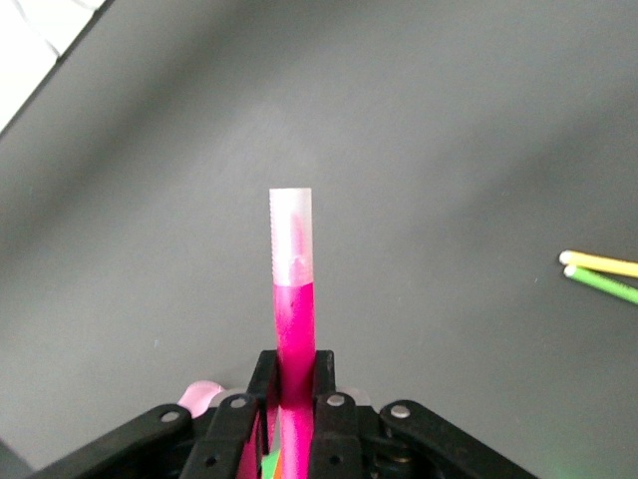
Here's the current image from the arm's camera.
Q1. From where this photo was taken, how far away is the marker near column 294, row 304 in millimeters?
A1. 141 mm

Q2. camera to the spot at column 438, row 213 distance pls
(Unit: millimeters)
A2. 484 mm

Q3. Which is the more faraway one, the spot at column 124, row 90 or the spot at column 16, row 400?
A3. the spot at column 16, row 400

Q4. How far is the marker near column 294, row 304 located from the spot at column 16, row 400 in millimeters?
A4. 800 mm

Q5. Range to the spot at column 191, row 106 in millimeters?
A5. 490 mm

Q6. How far does the spot at column 34, row 40 lie from the point of view of this shot in millimeters?
A6. 496 mm

Q7. Straight-line distance, the spot at column 144, row 274 to the spot at column 438, row 213 in millimeters?
A7. 427 mm

